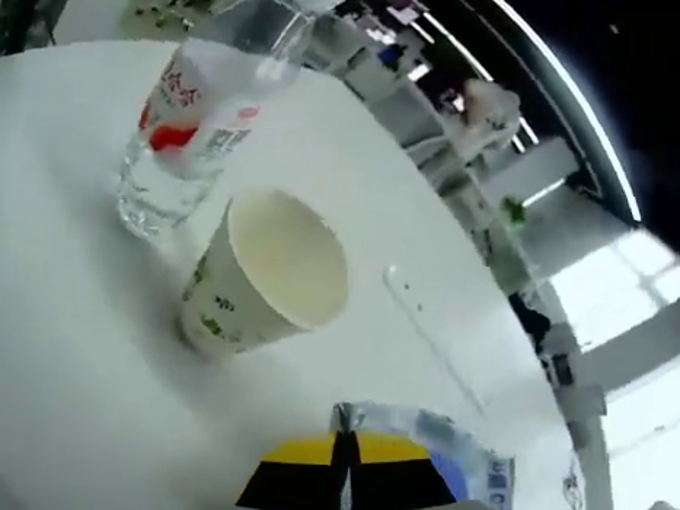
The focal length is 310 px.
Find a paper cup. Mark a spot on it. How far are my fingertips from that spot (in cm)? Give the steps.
Where the fingertips would meet: pixel (330, 418), depth: about 12.4 cm
Paper cup: pixel (296, 264), depth: about 14.4 cm
Ahead = object depth - fingertip depth = 14.4 - 12.4 = 2.0 cm
Right of the fingertips: about -1.7 cm
Down from the fingertips: about -6.7 cm
Distance = sqrt(ahead^2 + right^2 + down^2) = sqrt(2.0^2 + (-1.7)^2 + (-6.7)^2) = 7.2 cm
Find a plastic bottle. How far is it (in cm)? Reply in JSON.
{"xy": [243, 53], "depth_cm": 8.9}
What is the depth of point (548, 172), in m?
4.223
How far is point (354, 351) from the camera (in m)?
0.256
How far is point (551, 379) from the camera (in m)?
1.822
